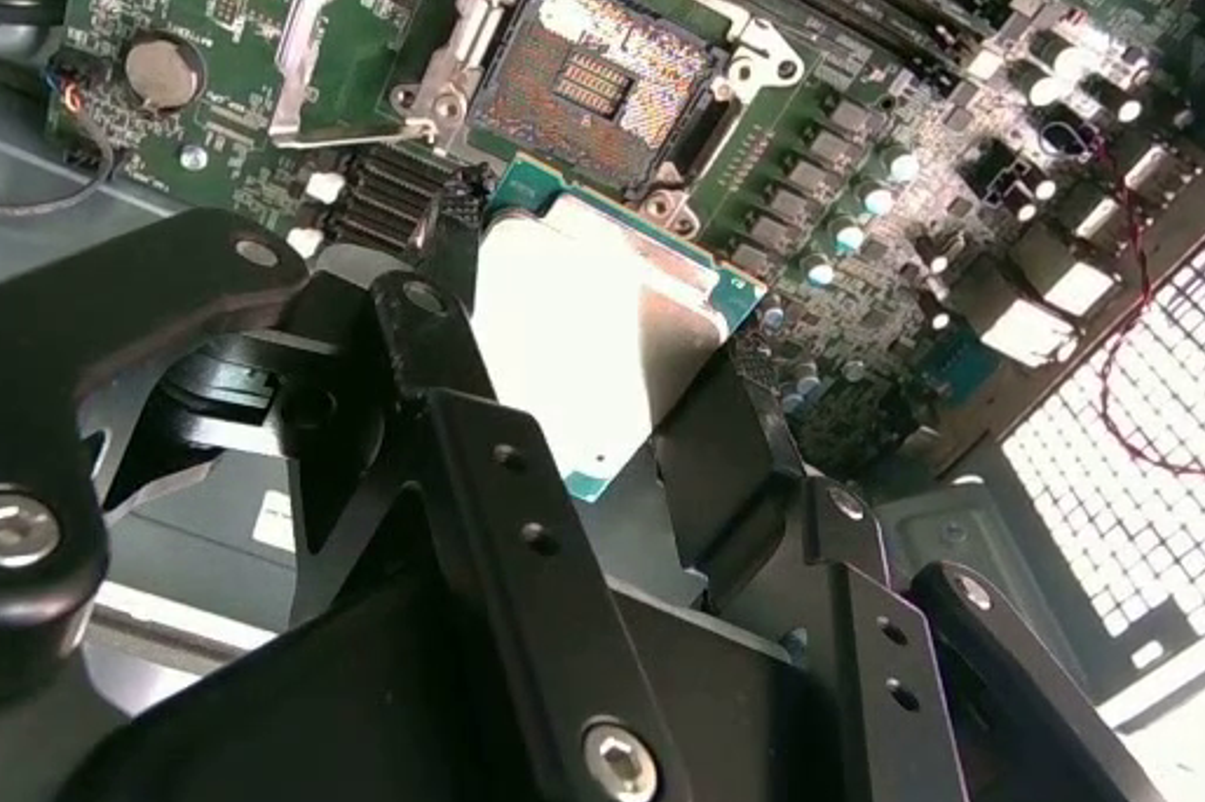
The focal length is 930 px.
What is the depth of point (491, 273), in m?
0.136
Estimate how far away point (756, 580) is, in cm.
11.5
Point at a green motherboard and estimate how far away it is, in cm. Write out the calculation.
Position in the image: (835, 41)
Endpoints: (111, 139), (1156, 139)
Span in the image = 1156 − 111 = 1045 px
Physical span ≈ 30.7 cm
Depth = focal length × physical span ÷ span in the image = 930 × 30.7 ÷ 1045 = 27.3 cm
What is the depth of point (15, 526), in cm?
6.3
